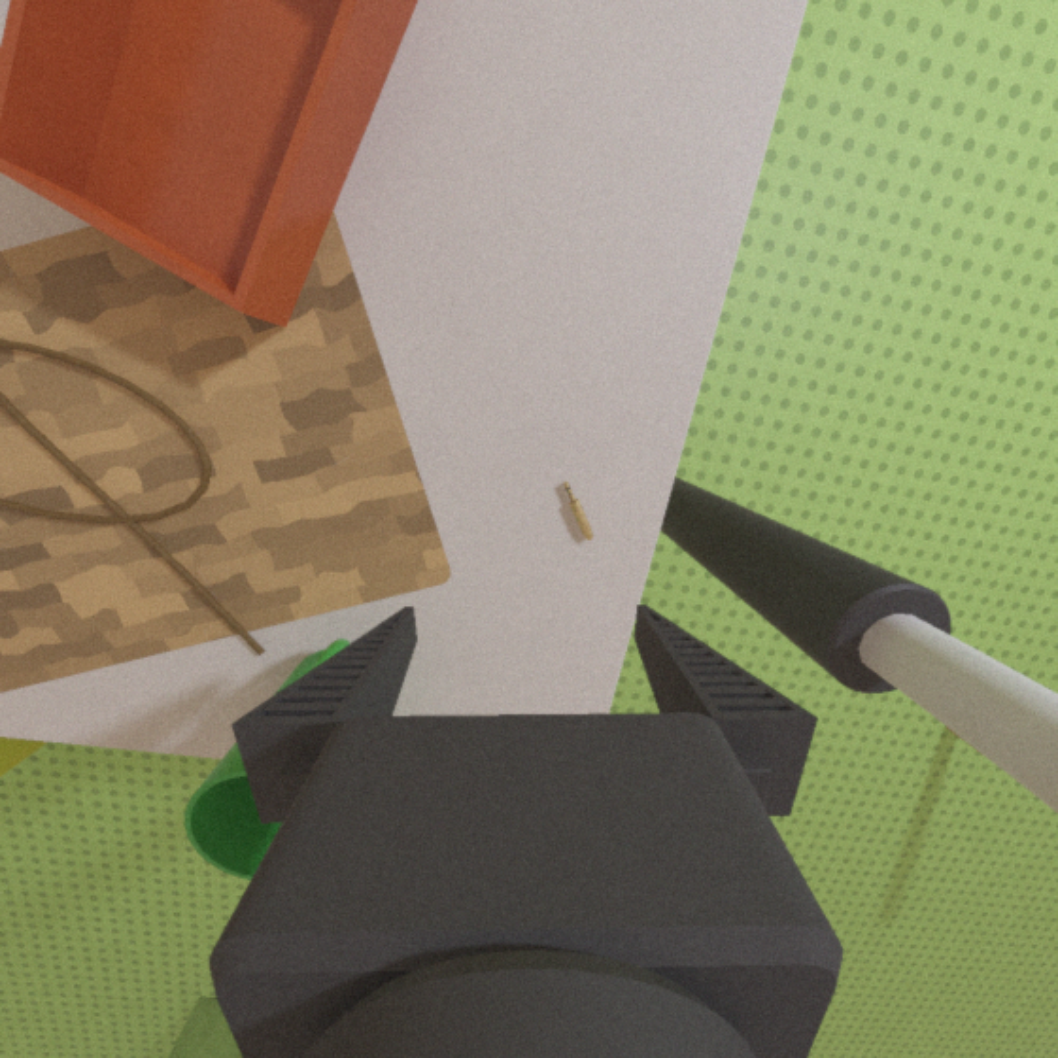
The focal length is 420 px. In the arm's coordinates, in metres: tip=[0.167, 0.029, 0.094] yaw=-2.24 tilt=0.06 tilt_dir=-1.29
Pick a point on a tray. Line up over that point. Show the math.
Tray: at (197, 127)
Where the gripper would land: (519, 532)
Gap right in the image ≈ -0.159 m
Gap up in the image ≈ 0.217 m
Image right, in the arm's axes = (cos(yaw), sin(yaw)) = (cos(-2.24), sin(-2.24)) = (-0.620, -0.784)
Image up, in the arm's axes = (-sin(yaw), cos(yaw)) = (0.784, -0.620)
Move = gap right * image right + gap up * image up = -0.159 * (-0.620, -0.784) + 0.217 * (0.784, -0.620) = (0.269, -0.010) m
Target = tip + move = (0.167, 0.029) + (0.269, -0.010) = (0.436, 0.019) m
Length of the move = sqrt(0.269^2 + (-0.010)^2) = 0.269 m
Lined up to begin with (within 0.02 m)? 0.269 >= 0.02, so no
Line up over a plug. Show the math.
Plug: at (579, 512)
Where the gripper would land: (519, 532)
Gap right in the image ≈ 0.039 m
Gap up in the image ≈ 0.015 m
Image right, in the arm's axes = (cos(yaw), sin(yaw)) = (cos(-2.24), sin(-2.24)) = (-0.620, -0.784)
Image up, in the arm's axes = (-sin(yaw), cos(yaw)) = (0.784, -0.620)
Move = gap right * image right + gap up * image up = 0.039 * (-0.620, -0.784) + 0.015 * (0.784, -0.620) = (-0.012, -0.040) m
Target = tip + move = (0.167, 0.029) + (-0.012, -0.040) = (0.155, -0.011) m
Length of the move = sqrt((-0.012)^2 + (-0.040)^2) = 0.042 m
Lined up to begin with (within 0.02 m)? 0.042 >= 0.02, so no
